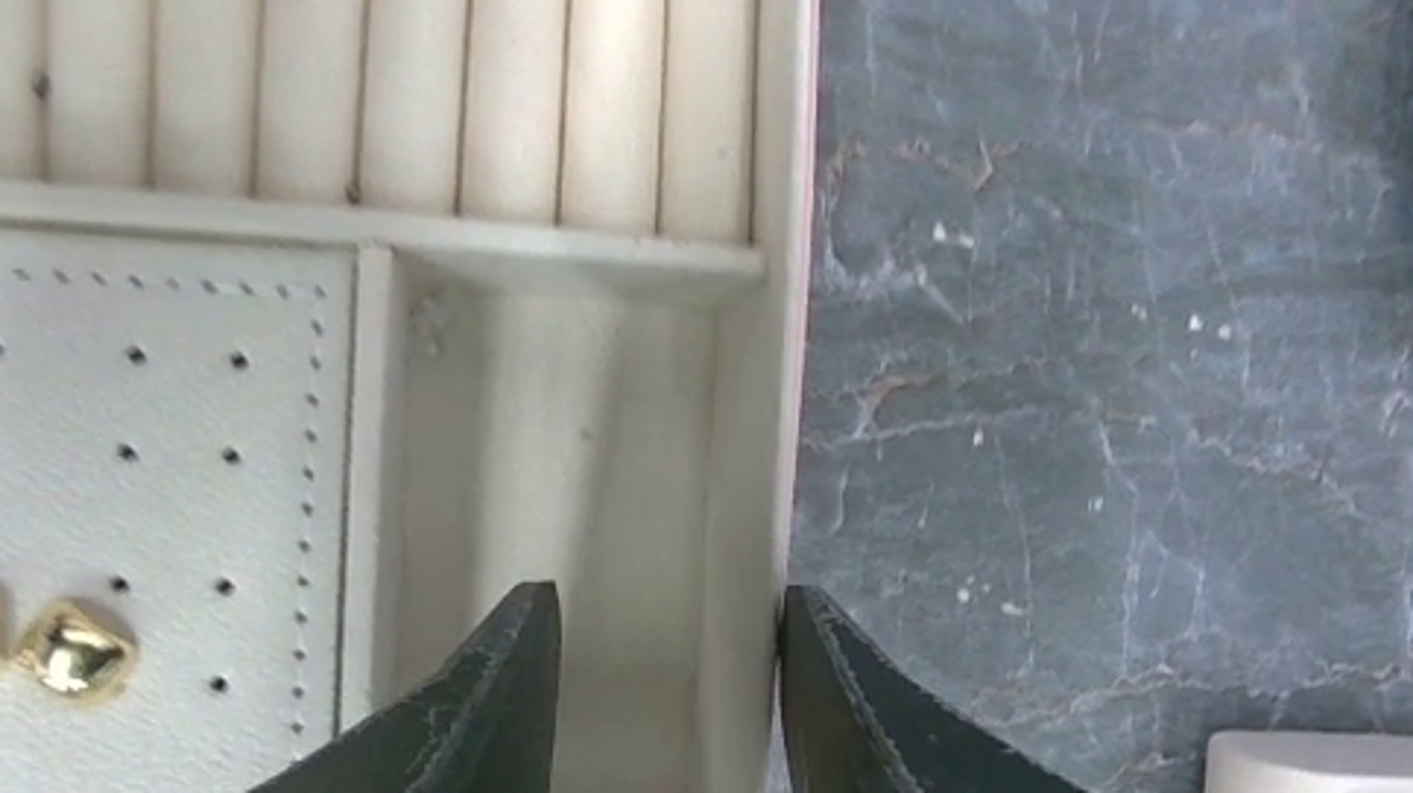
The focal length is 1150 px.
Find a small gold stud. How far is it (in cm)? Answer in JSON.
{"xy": [83, 656], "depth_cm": 13.6}
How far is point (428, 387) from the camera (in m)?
0.17
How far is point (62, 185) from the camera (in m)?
0.14
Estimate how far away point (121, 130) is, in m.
0.14
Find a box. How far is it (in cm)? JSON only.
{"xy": [291, 431], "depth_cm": 14.1}
